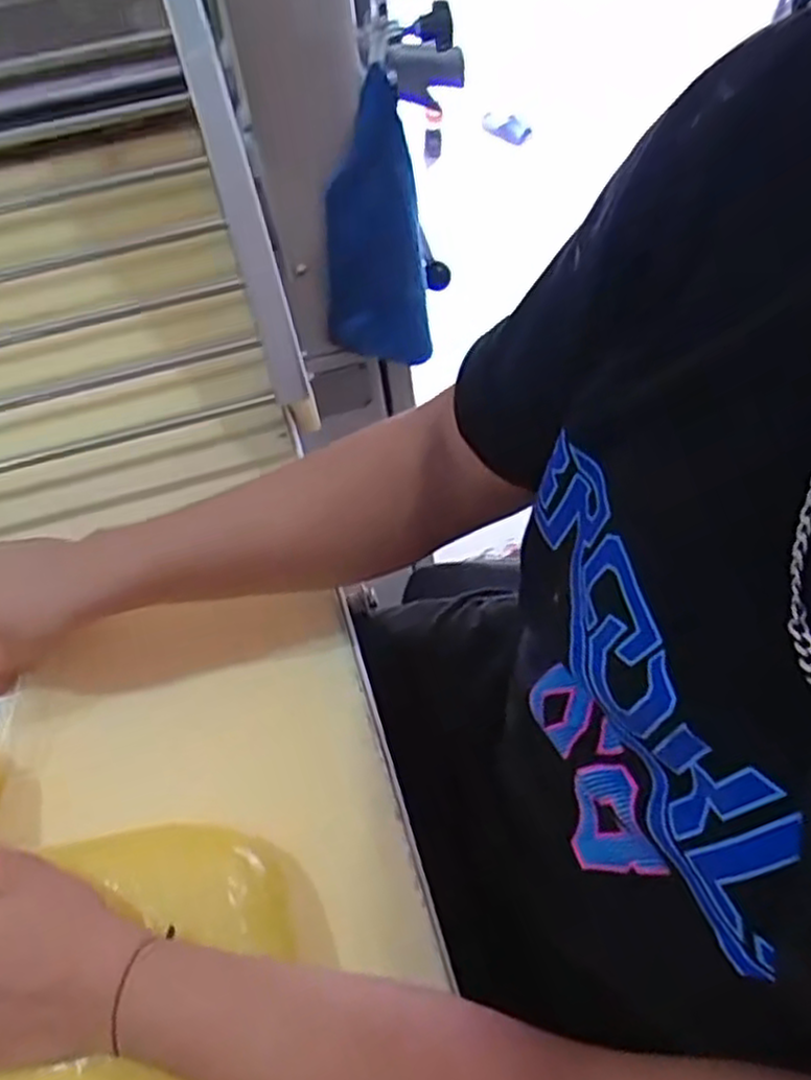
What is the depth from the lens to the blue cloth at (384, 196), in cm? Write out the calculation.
Edge pixels: (373, 64), (399, 363)
True size across the view ≈ 28.7 cm
Size in pixels = √((399 − 373)² + (363 − 64)²) = 300 px
Focal length ≈ 770 px
Distance = focal length × true size ÷ size in pixels = 770 × 28.7 ÷ 300 = 73.7 cm
